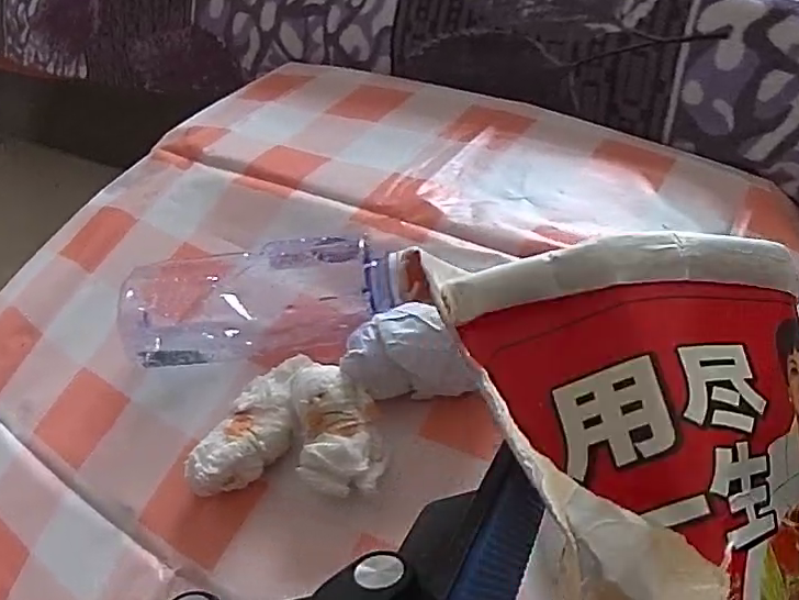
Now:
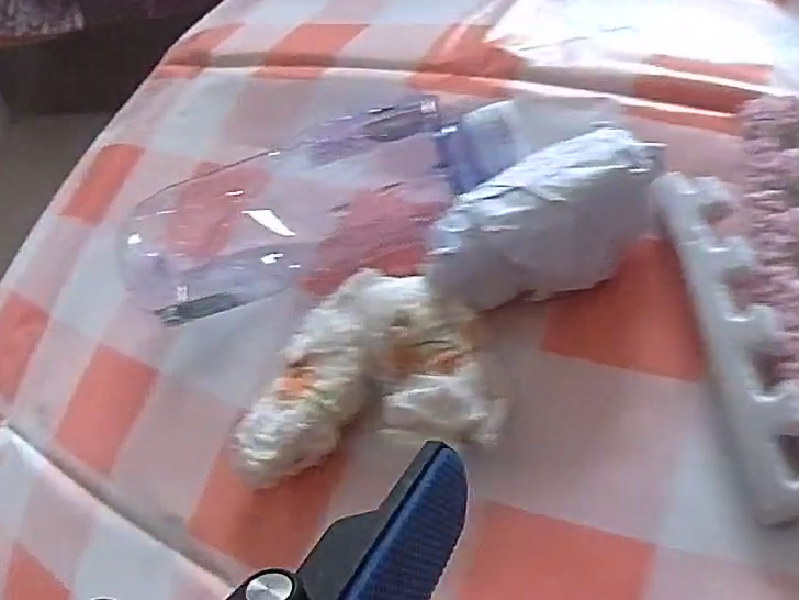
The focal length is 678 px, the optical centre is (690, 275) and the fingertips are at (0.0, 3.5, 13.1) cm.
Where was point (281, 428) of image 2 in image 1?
[225, 453]
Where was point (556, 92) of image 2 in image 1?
[462, 245]
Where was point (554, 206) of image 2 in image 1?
[438, 333]
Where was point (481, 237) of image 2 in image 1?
[382, 347]
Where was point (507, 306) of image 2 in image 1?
[397, 398]
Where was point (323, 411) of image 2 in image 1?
[256, 449]
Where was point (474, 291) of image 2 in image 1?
[373, 384]
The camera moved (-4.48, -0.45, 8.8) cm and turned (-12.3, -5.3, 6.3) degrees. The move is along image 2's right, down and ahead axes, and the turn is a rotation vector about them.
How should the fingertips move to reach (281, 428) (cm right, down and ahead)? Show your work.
Match in image 1: (225, 453)
Lens distortion: too large to triangulate
Estimated depth ~ 19.0 cm
Right of the camera ~ -13.5 cm
Down from the camera ~ 5.0 cm
Offset = (right, down, depth) - fingertips = (-13.5, 5.0, 19.0) - (0.0, 3.5, 13.1) = (-13.5, 1.5, 5.9) cm
Between the fingers? no
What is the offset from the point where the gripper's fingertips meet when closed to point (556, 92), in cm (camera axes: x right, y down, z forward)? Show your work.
Match in image 1: (462, 245)
Lens distortion: too large to triangulate
Estimated depth ~ 29.8 cm
Right of the camera ~ -6.1 cm
Down from the camera ~ -8.3 cm
Offset = (right, down, depth) - fingertips = (-6.1, -8.3, 29.8) - (0.0, 3.5, 13.1) = (-6.1, -11.8, 16.7) cm
Between the fingers? no
